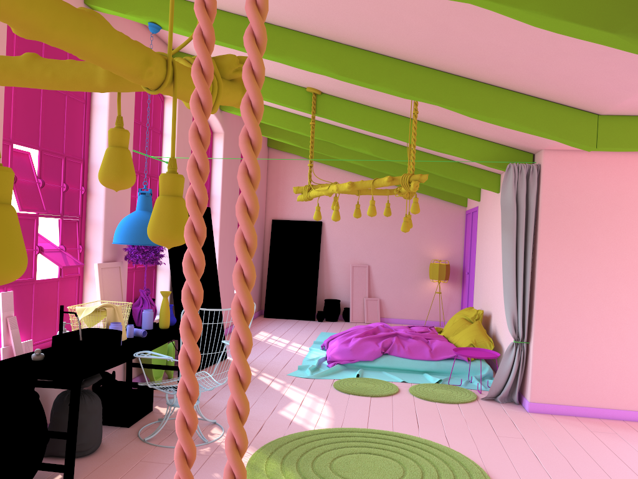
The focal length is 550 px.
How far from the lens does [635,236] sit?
6.02 m

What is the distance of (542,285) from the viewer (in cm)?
615

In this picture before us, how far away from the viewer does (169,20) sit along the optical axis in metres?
1.28

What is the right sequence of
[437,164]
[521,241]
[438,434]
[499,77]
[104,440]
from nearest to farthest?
[499,77] → [104,440] → [438,434] → [521,241] → [437,164]

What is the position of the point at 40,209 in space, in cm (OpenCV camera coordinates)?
(-239, -31, 473)

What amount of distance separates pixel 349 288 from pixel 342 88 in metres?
6.81

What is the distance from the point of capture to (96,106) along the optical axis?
5.55 metres

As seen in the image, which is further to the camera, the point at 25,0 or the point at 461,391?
the point at 461,391

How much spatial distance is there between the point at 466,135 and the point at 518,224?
1212 millimetres

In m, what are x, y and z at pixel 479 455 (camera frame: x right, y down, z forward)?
(1.40, 1.83, 4.83)

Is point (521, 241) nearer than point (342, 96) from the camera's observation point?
Yes

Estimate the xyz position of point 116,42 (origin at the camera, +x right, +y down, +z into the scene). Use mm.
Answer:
(-402, -404, 1100)

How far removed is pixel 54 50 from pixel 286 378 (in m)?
4.52

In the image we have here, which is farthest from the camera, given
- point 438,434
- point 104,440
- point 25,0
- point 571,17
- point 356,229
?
point 356,229

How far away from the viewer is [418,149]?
28.2 feet

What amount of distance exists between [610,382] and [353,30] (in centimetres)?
466

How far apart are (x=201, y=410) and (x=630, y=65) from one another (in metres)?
4.78

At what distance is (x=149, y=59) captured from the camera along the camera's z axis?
120 cm

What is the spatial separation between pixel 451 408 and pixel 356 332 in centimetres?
274

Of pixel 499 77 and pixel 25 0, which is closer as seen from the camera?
pixel 25 0

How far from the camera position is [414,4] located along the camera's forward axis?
353 centimetres

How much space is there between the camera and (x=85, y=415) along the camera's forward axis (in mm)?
4376

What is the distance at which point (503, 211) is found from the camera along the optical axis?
6.33 m
